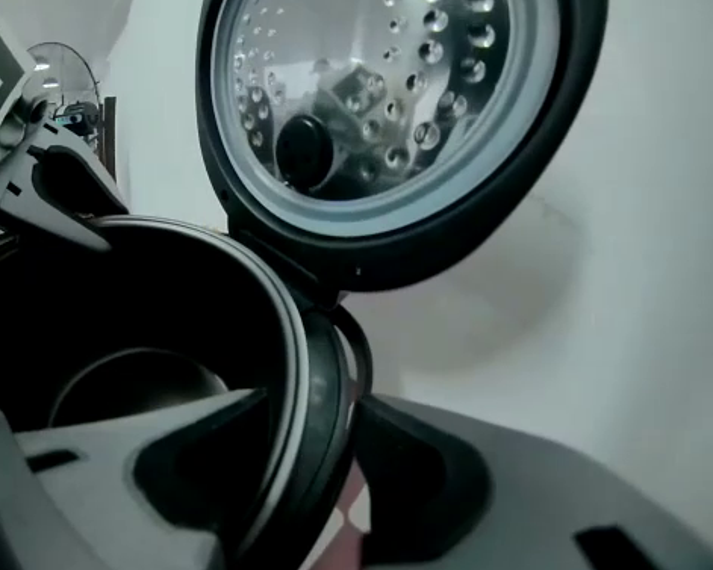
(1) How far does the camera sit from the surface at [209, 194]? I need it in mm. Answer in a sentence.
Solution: The surface at [209, 194] sits about 397 millimetres away.
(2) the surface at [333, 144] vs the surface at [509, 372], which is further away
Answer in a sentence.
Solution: The surface at [509, 372] sits farther back.
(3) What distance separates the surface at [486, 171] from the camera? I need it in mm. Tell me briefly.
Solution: Approximately 80 millimetres.
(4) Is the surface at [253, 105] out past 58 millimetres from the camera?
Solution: Yes
